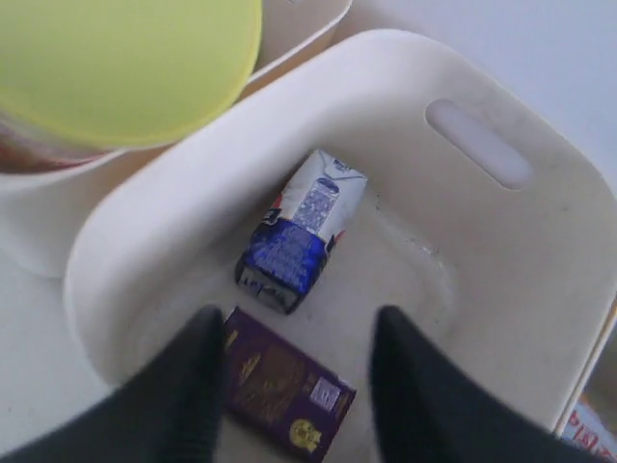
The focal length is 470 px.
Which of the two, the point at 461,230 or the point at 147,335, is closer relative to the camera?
the point at 147,335

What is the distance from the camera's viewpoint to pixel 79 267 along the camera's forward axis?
6.49 inches

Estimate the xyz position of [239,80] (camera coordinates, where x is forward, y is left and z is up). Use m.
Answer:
(0.109, 0.015, 0.030)

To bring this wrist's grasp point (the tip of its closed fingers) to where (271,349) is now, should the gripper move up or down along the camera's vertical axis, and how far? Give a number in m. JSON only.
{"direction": "down", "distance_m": 0.052}

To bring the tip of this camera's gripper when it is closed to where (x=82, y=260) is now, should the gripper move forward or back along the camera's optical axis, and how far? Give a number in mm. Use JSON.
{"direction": "forward", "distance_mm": 47}

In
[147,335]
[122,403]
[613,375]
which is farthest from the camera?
[613,375]

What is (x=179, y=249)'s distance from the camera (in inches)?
10.63

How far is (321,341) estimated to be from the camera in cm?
31.5

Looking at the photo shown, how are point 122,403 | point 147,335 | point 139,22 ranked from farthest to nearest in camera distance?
point 147,335
point 139,22
point 122,403

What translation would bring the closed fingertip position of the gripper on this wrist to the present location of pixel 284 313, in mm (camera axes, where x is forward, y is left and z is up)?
(187, 14, -34)

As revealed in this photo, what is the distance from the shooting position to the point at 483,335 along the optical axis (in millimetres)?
291

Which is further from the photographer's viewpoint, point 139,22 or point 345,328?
point 345,328

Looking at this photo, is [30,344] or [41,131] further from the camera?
[30,344]

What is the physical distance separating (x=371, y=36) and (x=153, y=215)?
5.87 inches

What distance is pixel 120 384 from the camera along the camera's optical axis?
18.8 centimetres

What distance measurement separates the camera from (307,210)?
0.302m

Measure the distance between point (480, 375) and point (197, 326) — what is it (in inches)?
8.22

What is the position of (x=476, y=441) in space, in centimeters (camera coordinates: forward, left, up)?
(6.4, -2.3, -3.1)

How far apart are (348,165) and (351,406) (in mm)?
166

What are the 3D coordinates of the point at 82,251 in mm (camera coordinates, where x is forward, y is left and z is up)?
(167, 78, -14)

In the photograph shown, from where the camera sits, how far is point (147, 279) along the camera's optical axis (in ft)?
0.825

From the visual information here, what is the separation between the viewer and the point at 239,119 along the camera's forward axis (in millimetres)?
218

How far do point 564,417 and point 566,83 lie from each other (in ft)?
0.540

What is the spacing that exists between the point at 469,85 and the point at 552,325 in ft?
0.451

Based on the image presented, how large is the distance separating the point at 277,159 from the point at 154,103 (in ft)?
0.638

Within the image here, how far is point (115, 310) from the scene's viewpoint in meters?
0.223

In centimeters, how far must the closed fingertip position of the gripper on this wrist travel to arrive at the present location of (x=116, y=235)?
10.3
